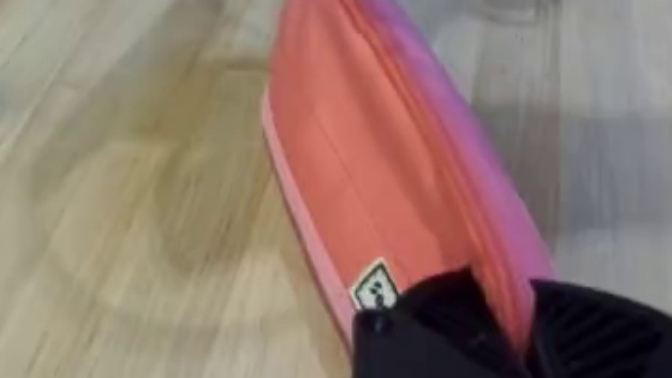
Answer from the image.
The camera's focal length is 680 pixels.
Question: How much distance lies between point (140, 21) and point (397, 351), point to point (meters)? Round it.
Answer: 0.32 metres

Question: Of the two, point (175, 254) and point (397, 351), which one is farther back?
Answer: point (175, 254)

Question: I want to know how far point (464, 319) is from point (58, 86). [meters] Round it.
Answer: 0.30 metres

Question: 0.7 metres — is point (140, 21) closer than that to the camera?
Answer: yes

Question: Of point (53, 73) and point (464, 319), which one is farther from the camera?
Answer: point (53, 73)

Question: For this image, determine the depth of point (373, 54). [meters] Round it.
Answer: 0.22 metres

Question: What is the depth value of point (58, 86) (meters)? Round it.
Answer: 0.38 metres

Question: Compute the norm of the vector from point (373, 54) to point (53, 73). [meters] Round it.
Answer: 0.24 metres

